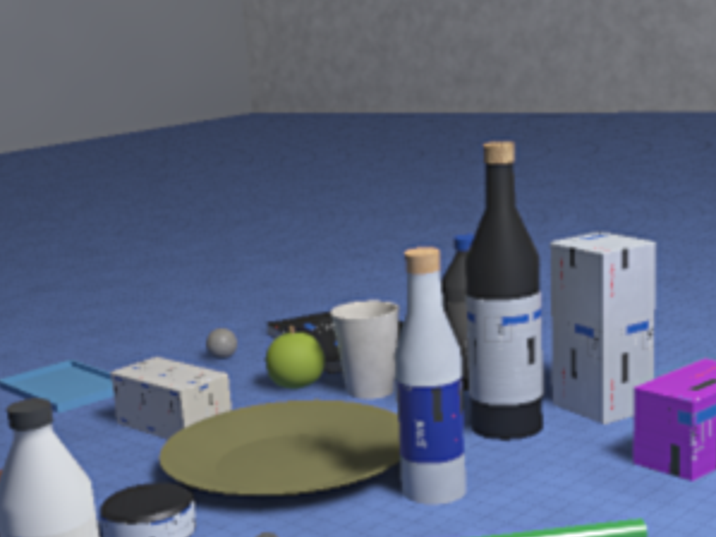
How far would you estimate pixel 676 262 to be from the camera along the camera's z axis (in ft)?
6.354

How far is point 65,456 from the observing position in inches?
30.31

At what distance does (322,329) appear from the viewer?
1617 mm

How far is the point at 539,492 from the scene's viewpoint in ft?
3.500

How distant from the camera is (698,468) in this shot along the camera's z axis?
1.072 meters

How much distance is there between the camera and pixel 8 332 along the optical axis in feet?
5.893

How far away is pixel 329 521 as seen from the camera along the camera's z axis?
1.032m

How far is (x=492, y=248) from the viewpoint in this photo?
3.830 feet
